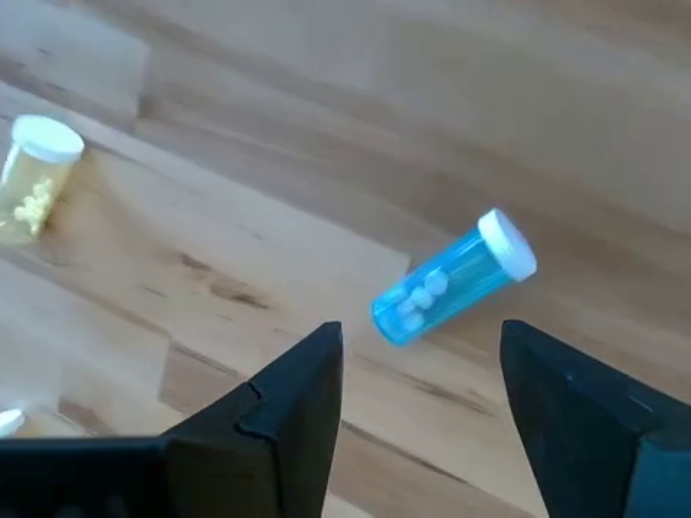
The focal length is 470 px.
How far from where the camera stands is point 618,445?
2.38 inches

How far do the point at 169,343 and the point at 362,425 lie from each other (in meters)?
0.108

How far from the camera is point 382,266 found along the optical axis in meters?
0.197

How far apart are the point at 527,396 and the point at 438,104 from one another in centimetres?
12.0

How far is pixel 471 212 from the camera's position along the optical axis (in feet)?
0.587

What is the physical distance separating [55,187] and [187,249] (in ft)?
0.247

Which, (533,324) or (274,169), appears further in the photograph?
(274,169)

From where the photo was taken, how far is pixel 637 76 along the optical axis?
0.149 meters

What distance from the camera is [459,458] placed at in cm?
20.5

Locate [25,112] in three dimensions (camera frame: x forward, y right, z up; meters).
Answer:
(0.246, -0.160, 0.073)

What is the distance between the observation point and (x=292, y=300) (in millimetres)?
216

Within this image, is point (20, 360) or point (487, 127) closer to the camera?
point (487, 127)

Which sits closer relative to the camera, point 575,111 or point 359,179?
point 575,111

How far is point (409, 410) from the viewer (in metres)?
0.209

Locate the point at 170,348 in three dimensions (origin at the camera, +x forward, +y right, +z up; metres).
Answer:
(0.249, -0.090, -0.046)

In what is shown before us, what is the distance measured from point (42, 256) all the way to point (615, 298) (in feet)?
0.929

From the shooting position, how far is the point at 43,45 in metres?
0.232

